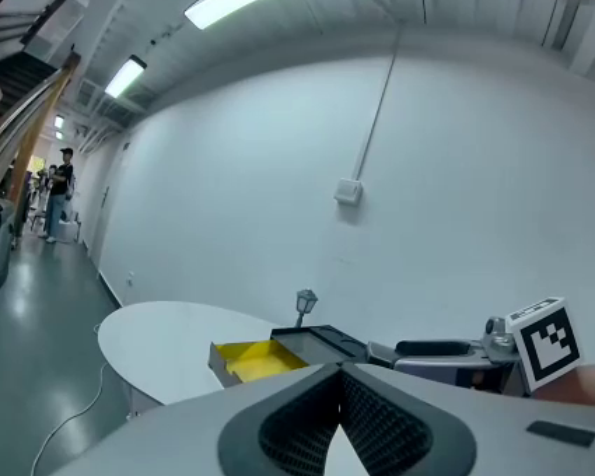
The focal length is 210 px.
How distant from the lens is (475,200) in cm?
57.7

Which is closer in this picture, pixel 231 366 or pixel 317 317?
pixel 231 366

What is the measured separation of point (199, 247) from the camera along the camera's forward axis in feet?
4.019

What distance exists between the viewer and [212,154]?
54.13 inches

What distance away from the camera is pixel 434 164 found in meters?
0.675

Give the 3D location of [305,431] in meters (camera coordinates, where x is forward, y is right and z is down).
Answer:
(0.068, 0.000, 0.081)

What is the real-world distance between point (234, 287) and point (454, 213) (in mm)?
1005

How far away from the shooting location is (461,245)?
57.6cm

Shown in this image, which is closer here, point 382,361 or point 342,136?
point 382,361

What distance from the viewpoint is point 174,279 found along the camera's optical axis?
1.310m

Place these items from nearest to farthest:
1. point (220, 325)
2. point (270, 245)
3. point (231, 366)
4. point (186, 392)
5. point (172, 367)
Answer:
point (186, 392) → point (172, 367) → point (231, 366) → point (220, 325) → point (270, 245)

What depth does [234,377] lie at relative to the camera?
13.46 inches

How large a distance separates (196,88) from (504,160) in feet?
8.332

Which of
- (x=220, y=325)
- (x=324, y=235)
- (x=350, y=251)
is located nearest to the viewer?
(x=220, y=325)

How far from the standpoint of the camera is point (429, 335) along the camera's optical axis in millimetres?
567

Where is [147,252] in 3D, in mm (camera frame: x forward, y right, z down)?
(1588, -1223, 98)

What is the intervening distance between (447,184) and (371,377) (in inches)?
31.25

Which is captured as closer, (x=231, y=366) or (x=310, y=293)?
(x=231, y=366)

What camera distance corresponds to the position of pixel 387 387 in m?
0.073

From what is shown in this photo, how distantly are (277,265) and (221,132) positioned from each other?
1062 millimetres

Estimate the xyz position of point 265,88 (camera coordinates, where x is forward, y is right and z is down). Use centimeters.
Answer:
(128.3, -24.1, -99.1)

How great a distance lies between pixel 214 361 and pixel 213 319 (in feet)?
0.997

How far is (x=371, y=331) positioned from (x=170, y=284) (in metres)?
1.299
